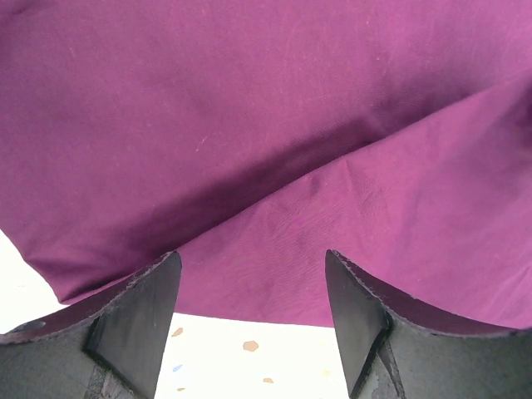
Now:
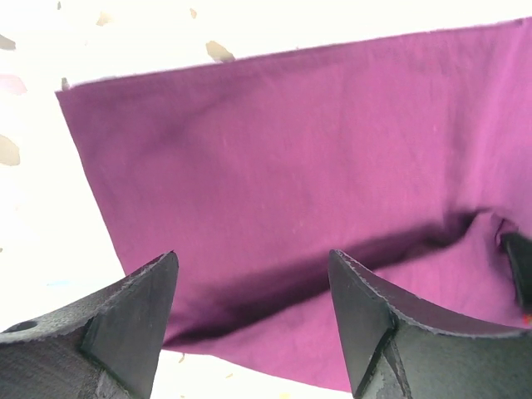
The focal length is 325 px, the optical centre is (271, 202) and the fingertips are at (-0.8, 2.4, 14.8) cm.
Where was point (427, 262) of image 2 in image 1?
[363, 158]
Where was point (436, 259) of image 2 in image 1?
[373, 154]
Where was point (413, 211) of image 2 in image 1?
[334, 105]
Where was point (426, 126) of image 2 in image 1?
out of view
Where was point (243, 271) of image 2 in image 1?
[149, 205]
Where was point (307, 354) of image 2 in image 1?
[244, 284]
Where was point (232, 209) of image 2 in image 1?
[112, 135]
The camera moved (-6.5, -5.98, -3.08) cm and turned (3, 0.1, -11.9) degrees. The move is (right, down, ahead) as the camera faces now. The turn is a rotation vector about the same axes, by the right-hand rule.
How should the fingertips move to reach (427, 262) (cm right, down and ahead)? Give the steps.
In image 1: (363, 158)
Lens distortion: small
Corrected for the turn = (363, 158) rotated by (-3, -0.1, 11.9) degrees = (367, 195)
Parallax in y = 195 - 262 = -67 px
Pixels from centre = 195 - 202 = -7 px
Depth = (focal length * move down - pixels from centre * move ahead) / parallax = (325 * (-5.98) - (-7) * (-3.08)) / (-67) = (-1943.5 - 21.56) / (-67) = -1965.06 / (-67) = 29.3 cm
Right of the camera: about 14.2 cm
Down from the camera: about 5.5 cm
Offset = (right, down, depth) - fingertips = (14.2, 5.5, 29.3) - (-0.8, 2.4, 14.8) = (15.0, 3.1, 14.5) cm
Would closing now pinch that exact spot? no
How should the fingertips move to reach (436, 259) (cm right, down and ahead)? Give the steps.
In image 1: (373, 154)
Lens distortion: small
Corrected for the turn = (373, 154) rotated by (-3, -0.1, 11.9) degrees = (378, 193)
Parallax in y = 193 - 259 = -66 px
Pixels from centre = 193 - 202 = -9 px
Depth = (focal length * move down - pixels from centre * move ahead) / parallax = (325 * (-5.98) - (-9) * (-3.08)) / (-66) = (-1943.5 - 27.72) / (-66) = -1971.22 / (-66) = 29.9 cm
Right of the camera: about 15.4 cm
Down from the camera: about 5.3 cm
Offset = (right, down, depth) - fingertips = (15.4, 5.3, 29.9) - (-0.8, 2.4, 14.8) = (16.2, 2.9, 15.1) cm
Would closing now pinch that exact spot? no
